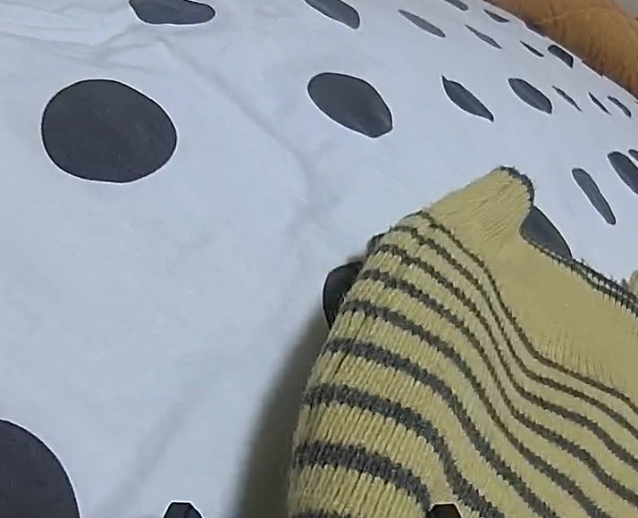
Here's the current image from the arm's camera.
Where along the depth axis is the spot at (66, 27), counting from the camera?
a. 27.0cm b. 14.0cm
a. 27.0cm

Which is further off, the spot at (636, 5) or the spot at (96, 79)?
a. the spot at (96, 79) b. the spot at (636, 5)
b. the spot at (636, 5)

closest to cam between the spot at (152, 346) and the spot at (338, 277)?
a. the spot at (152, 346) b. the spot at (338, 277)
a. the spot at (152, 346)

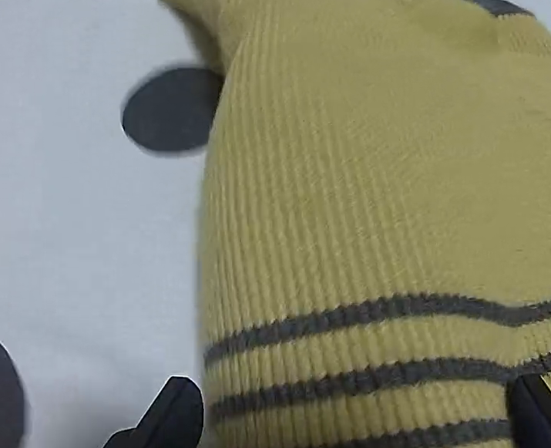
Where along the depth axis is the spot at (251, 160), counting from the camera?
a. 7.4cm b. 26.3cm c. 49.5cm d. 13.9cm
d. 13.9cm

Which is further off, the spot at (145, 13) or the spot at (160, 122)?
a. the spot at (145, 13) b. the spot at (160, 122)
a. the spot at (145, 13)

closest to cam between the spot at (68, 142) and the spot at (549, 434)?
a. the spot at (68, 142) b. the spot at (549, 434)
b. the spot at (549, 434)

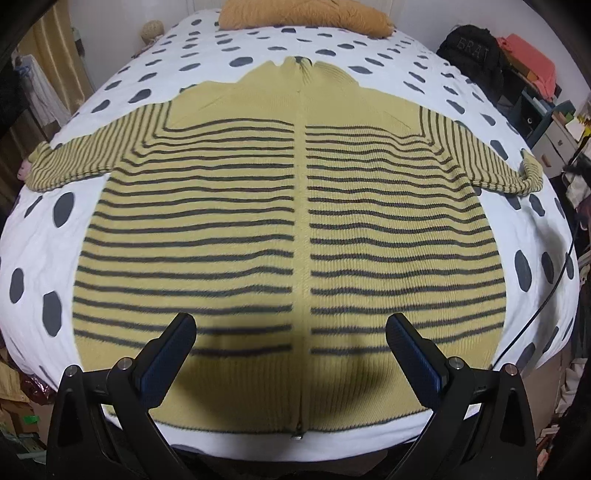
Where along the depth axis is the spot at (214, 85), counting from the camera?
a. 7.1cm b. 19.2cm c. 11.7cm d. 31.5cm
d. 31.5cm

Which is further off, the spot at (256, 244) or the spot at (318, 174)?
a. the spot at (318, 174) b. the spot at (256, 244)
a. the spot at (318, 174)

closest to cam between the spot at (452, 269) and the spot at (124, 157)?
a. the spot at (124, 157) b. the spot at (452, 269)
b. the spot at (452, 269)

